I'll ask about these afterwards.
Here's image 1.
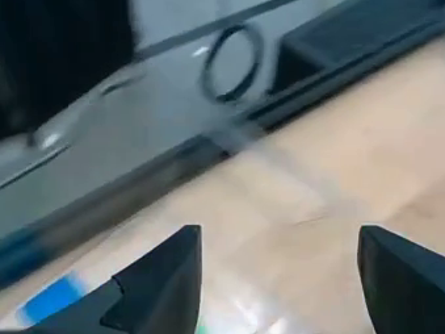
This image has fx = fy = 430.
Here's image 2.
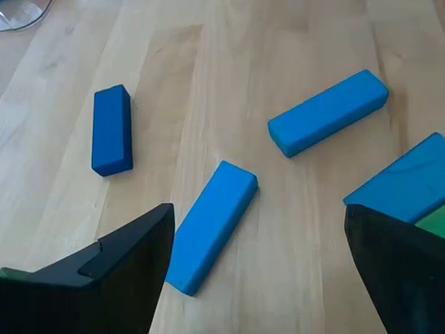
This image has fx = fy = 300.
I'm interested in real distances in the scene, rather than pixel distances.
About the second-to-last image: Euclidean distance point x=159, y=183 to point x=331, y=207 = 5.0 inches
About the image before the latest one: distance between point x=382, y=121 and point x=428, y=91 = 2.8 inches
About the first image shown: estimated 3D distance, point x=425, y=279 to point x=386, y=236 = 0.9 inches
